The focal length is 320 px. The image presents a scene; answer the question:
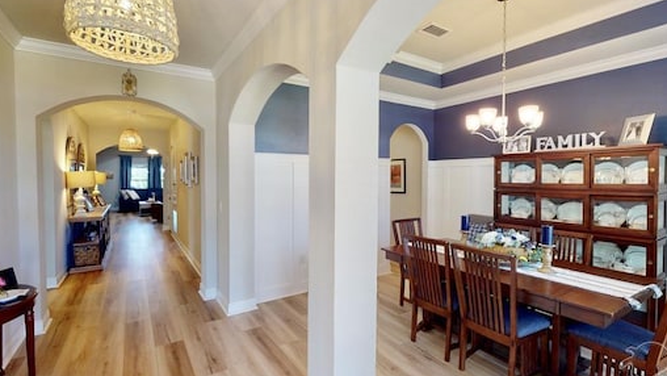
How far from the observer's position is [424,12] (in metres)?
1.49

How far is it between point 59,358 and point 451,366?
10.4 feet

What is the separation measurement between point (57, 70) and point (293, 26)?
2.58 metres

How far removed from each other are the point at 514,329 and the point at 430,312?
97cm

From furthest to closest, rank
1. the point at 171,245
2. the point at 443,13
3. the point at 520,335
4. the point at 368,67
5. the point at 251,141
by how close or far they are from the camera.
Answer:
1. the point at 171,245
2. the point at 251,141
3. the point at 443,13
4. the point at 520,335
5. the point at 368,67

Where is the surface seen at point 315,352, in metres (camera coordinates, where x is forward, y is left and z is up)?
(1.91, 0.11, -0.96)

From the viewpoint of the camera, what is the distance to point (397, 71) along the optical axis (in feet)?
12.5

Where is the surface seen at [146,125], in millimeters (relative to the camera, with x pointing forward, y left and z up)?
(8416, 4942, 1652)

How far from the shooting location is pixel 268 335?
121 inches

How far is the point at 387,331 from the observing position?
3.19 metres

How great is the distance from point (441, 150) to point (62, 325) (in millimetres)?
5105

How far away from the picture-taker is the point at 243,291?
3.59 metres

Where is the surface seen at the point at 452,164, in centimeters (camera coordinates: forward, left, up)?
(485, -176, 35)

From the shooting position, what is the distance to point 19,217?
9.49 ft

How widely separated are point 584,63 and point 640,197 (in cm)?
148

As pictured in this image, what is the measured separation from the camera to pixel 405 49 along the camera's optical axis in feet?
12.1

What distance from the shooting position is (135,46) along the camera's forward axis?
5.37 feet

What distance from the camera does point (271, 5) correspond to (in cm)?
228

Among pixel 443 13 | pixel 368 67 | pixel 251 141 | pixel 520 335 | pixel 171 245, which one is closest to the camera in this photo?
pixel 368 67

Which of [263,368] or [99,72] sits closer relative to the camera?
[263,368]

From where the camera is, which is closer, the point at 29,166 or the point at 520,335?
the point at 520,335

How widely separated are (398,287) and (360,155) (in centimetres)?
317

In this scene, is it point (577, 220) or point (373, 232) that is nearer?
point (373, 232)
